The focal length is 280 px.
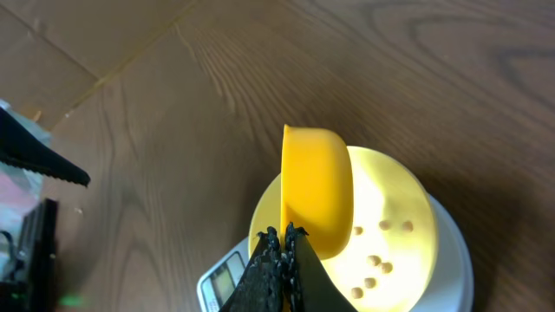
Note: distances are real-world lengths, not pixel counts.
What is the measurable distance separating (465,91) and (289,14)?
0.339 metres

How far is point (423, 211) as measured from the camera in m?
0.157

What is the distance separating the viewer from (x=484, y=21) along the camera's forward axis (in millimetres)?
302

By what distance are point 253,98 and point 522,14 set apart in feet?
1.052

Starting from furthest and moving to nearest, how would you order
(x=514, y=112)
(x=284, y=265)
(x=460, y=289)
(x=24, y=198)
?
1. (x=24, y=198)
2. (x=514, y=112)
3. (x=460, y=289)
4. (x=284, y=265)

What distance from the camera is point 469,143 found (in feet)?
0.799

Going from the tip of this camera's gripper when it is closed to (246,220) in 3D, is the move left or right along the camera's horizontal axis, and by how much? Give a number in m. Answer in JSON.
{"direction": "left", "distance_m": 0.031}

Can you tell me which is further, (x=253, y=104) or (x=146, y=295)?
(x=253, y=104)

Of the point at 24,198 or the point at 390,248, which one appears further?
the point at 24,198

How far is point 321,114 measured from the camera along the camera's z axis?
341mm

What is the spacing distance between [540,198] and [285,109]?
26.5 cm

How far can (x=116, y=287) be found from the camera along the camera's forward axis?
35.2 cm

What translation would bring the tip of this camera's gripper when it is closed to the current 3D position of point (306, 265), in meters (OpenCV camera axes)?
(0.008, -0.007, -0.025)

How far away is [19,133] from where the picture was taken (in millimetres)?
179

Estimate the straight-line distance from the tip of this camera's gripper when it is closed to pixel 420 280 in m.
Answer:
0.092

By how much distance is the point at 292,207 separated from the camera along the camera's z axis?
10.3 cm

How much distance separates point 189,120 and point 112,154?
192mm

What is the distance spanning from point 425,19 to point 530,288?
11.89 inches

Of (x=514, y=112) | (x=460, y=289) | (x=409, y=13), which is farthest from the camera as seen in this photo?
(x=409, y=13)

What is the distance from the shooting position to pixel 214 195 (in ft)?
1.164

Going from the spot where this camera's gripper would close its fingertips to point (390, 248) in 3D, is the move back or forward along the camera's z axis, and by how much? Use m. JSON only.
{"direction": "forward", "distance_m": 0.090}

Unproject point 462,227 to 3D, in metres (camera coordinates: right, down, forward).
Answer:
(0.144, 0.056, 0.214)

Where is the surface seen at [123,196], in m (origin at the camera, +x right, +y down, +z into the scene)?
(-0.242, 0.067, 0.449)

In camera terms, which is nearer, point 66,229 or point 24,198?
point 66,229

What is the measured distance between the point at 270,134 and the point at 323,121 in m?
0.072

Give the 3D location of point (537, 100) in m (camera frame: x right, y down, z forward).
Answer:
(0.222, -0.046, 0.236)

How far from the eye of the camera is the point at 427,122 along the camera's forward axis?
27.2 cm
